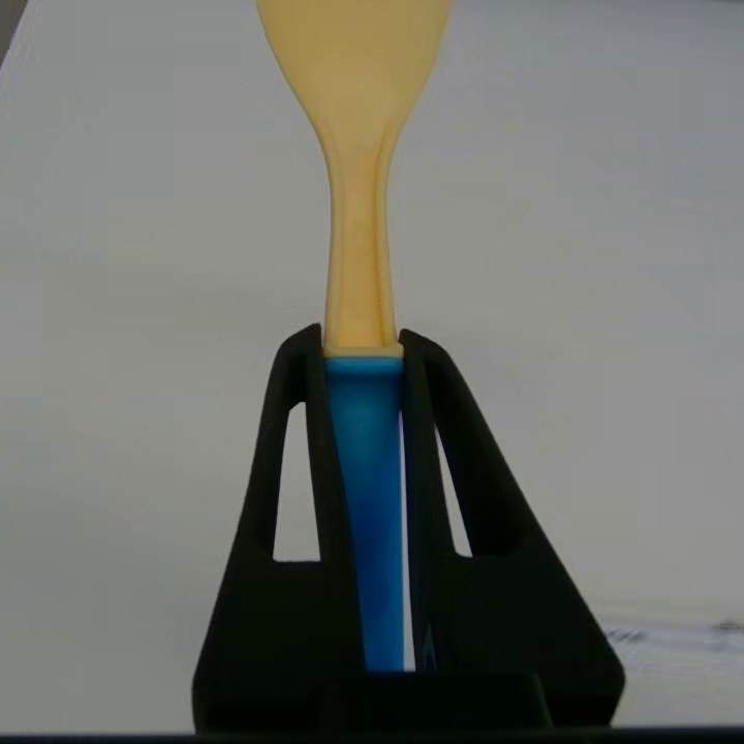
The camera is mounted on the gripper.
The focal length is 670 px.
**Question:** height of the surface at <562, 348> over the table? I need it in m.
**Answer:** 0.000 meters

